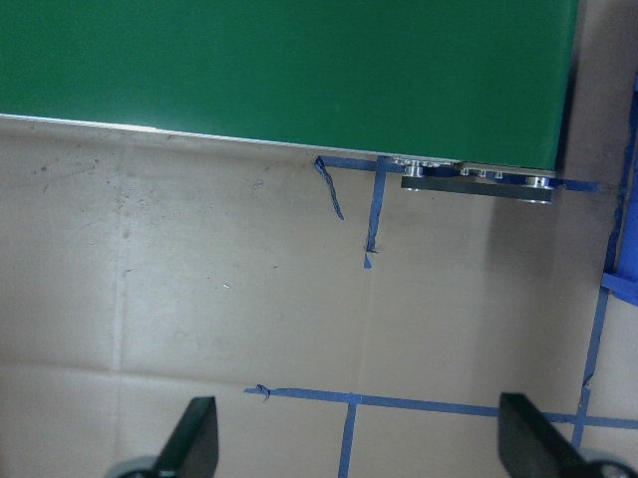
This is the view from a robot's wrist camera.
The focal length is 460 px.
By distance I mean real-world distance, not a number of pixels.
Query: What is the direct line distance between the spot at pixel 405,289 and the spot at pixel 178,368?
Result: approx 9.7 inches
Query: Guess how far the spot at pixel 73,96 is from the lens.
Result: Depth: 15.0 inches.
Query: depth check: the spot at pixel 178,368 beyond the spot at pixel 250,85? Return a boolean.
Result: True
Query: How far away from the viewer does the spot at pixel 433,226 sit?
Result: Maybe 18.1 inches.
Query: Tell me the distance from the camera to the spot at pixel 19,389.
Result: Maybe 19.0 inches.
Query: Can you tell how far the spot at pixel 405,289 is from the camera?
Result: Depth: 18.4 inches.
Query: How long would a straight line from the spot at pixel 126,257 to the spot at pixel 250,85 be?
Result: 8.6 inches
